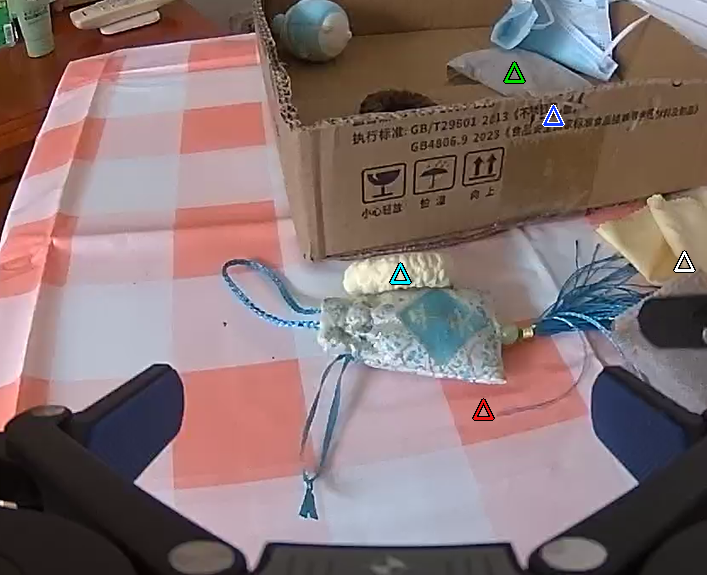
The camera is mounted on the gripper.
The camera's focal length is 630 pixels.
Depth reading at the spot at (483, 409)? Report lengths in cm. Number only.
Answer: 25
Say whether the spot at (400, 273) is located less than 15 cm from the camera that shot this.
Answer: no
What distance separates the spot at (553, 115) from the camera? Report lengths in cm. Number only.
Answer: 28
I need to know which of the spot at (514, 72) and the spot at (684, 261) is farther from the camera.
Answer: spot at (514, 72)
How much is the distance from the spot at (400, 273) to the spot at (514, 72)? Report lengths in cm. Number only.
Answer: 19
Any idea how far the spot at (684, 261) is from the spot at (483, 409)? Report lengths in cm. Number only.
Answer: 13
